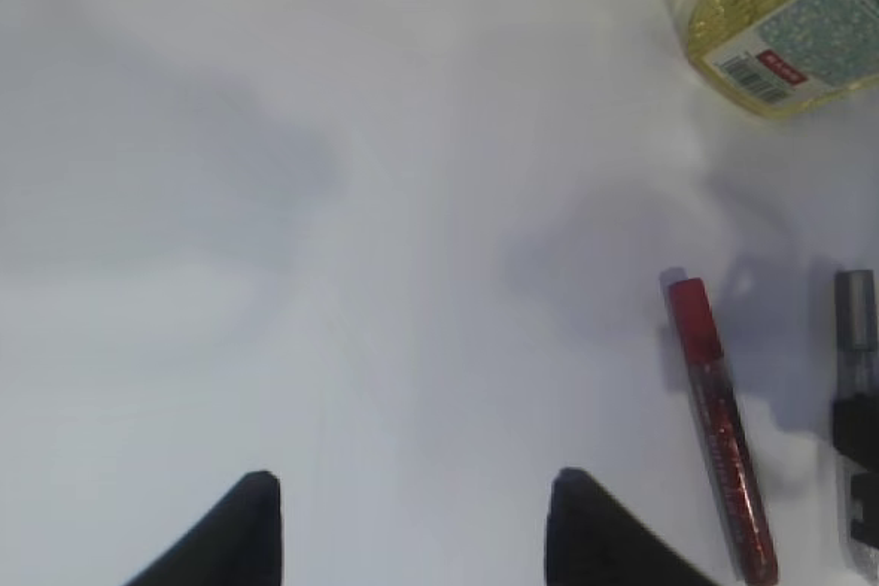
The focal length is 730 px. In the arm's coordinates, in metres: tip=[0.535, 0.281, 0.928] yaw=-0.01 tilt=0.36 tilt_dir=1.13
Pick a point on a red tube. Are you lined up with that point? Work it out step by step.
Red tube: at (723, 427)
Spot straight below the gripper: (346, 392)
Error right in the picture ≈ 0.145 m
Error up in the picture ≈ -0.013 m
Picture right, in the arm's axes = (cos(yaw), sin(yaw)) = (cos(-0.01), sin(-0.01)) = (1.000, -0.010)
Picture up, in the arm's axes = (-sin(yaw), cos(yaw)) = (0.010, 1.000)
Move = error right × picture right + error up × picture up = 0.145 × (1.000, -0.010) + (-0.013) × (0.010, 1.000) = (0.145, -0.014) m
New position = tip + move = (0.535, 0.281) + (0.145, -0.014) = (0.680, 0.267) m
Length of the move = √(0.145² + (-0.014)²) = 0.146 m
Lined up (within 0.02 m)? 0.146 ≥ 0.02, so no
